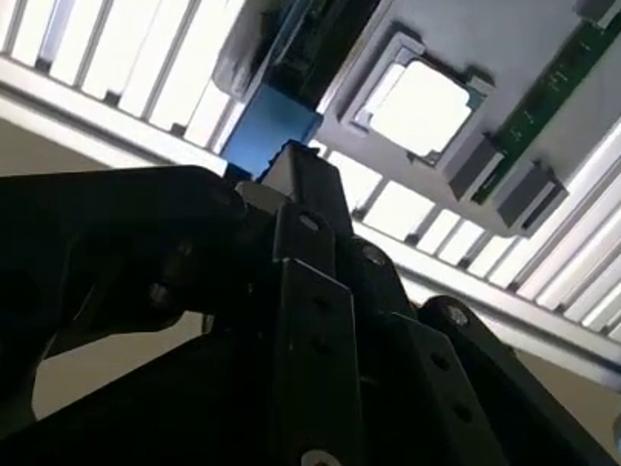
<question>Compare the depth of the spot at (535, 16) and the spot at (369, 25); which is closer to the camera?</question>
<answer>the spot at (369, 25)</answer>
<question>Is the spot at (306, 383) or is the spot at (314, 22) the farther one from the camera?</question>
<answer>the spot at (314, 22)</answer>
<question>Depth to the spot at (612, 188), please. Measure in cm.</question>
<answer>37 cm</answer>
